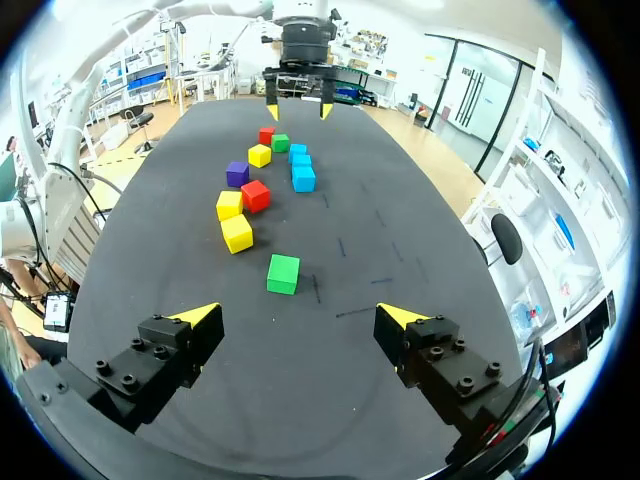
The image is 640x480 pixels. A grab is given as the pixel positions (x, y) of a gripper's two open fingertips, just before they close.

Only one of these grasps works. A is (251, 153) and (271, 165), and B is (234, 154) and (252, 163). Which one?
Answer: A

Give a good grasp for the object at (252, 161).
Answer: [[244, 154], [268, 170]]

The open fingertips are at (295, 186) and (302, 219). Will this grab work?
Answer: No

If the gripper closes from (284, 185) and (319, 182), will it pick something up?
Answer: Yes

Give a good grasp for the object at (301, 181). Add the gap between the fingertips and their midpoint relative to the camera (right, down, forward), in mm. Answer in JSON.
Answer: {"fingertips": [[286, 184], [318, 183]], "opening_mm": 54, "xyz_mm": [-7, -82, 342]}

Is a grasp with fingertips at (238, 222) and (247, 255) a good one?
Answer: Yes

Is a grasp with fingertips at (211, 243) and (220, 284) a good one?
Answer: No

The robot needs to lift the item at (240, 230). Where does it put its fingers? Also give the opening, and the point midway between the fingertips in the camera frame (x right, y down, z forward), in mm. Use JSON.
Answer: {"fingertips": [[218, 246], [257, 232]], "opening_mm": 53, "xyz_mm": [-86, 8, 254]}

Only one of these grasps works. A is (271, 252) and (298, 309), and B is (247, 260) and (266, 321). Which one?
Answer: A

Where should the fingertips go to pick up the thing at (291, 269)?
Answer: [[260, 275], [306, 283]]

